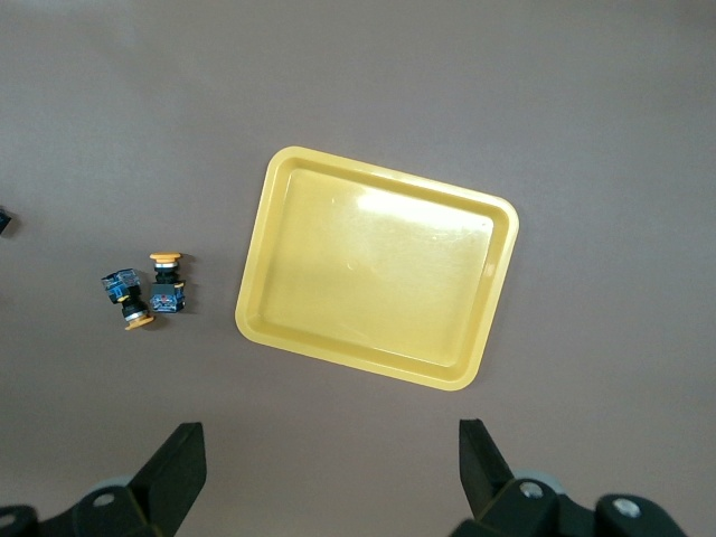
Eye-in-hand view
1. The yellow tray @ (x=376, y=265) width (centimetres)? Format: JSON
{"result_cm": 33.0}
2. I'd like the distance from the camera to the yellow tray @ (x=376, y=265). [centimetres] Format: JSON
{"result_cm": 58.9}
